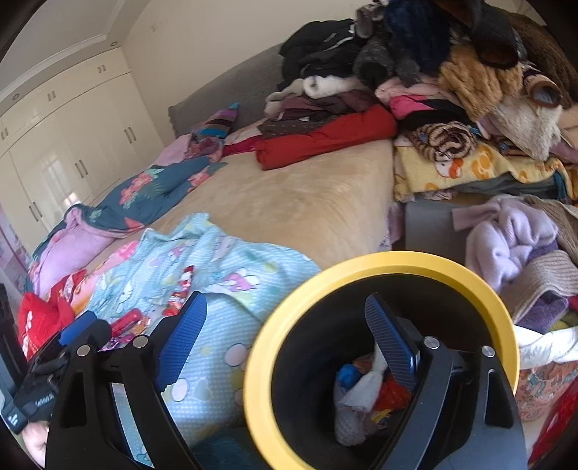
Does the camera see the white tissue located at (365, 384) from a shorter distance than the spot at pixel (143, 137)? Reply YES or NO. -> YES.
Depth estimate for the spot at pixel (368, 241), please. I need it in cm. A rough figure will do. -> 52 cm.
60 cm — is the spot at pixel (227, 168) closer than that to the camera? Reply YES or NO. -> NO.
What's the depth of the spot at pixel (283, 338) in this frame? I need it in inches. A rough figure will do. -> 9 in.
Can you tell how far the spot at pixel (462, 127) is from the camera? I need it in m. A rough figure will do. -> 0.44 m.
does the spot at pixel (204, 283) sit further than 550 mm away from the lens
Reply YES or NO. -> NO.
